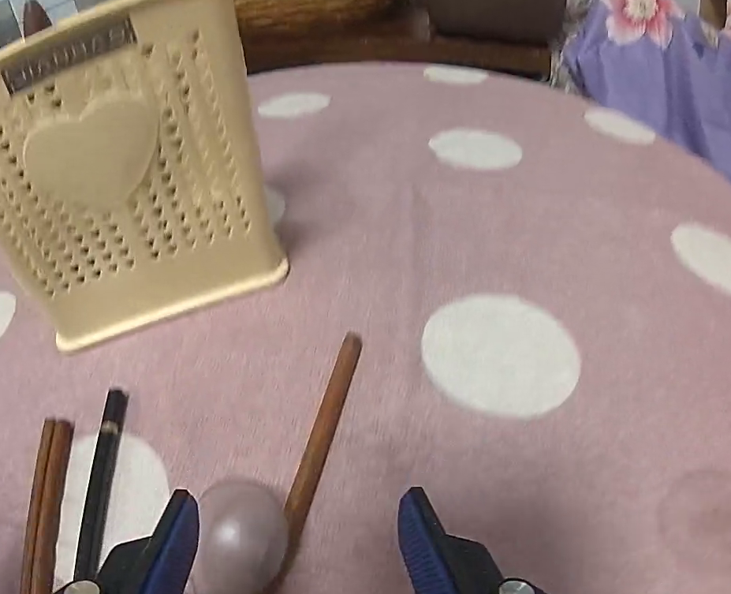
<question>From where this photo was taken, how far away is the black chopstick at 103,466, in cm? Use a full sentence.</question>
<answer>From the viewpoint of this photo, the black chopstick at 103,466 is 16.6 cm away.</answer>
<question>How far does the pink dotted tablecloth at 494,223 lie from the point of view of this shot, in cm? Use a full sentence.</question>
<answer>The estimated depth of the pink dotted tablecloth at 494,223 from the camera is 27.8 cm.</answer>
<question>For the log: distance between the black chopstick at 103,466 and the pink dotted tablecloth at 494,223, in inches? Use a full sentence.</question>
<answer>The real-world distance between the black chopstick at 103,466 and the pink dotted tablecloth at 494,223 is approximately 9.5 in.</answer>
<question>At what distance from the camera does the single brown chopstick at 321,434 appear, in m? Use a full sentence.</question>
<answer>Seen from the camera, the single brown chopstick at 321,434 lies at a depth of 0.175 m.</answer>
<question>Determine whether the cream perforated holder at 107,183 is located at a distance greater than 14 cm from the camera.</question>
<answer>Yes.</answer>
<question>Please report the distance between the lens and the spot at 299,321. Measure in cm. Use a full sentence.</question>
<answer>Seen from the camera, the spot at 299,321 lies at a depth of 22.7 cm.</answer>
